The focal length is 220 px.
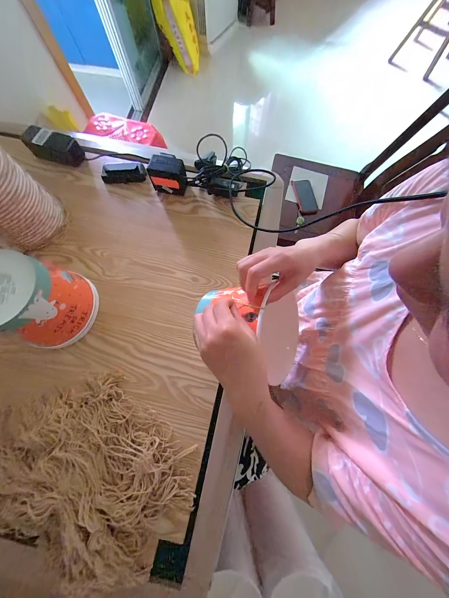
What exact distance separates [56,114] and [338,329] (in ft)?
4.73

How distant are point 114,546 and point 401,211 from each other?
0.62 metres

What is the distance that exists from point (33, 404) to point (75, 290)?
0.744 ft

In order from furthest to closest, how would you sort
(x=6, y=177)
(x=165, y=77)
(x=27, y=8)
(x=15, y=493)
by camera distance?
(x=165, y=77)
(x=27, y=8)
(x=6, y=177)
(x=15, y=493)

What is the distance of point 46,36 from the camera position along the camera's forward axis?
0.89m

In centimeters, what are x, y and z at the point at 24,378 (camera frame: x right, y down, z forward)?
(-40.7, 16.2, 44.0)

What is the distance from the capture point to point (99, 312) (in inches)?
18.83

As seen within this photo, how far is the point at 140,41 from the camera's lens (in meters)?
1.62

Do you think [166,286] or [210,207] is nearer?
[166,286]

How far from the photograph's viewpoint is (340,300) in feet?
1.07

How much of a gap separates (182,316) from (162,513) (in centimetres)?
34.2

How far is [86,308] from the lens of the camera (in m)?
0.44

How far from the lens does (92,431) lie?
0.38m

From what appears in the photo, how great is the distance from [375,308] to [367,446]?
6.16 inches

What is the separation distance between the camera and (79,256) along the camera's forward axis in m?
0.51

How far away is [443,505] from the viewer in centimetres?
16.8

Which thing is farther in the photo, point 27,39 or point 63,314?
point 27,39

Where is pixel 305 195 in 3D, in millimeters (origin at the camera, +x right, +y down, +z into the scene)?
(365, -469, 976)

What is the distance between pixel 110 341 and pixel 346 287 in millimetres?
457

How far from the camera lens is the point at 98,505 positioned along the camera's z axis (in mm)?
334

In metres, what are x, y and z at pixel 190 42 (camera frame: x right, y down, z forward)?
(-0.284, -2.167, 1.829)

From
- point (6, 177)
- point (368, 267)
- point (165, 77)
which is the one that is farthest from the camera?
point (165, 77)

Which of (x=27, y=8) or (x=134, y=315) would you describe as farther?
(x=27, y=8)
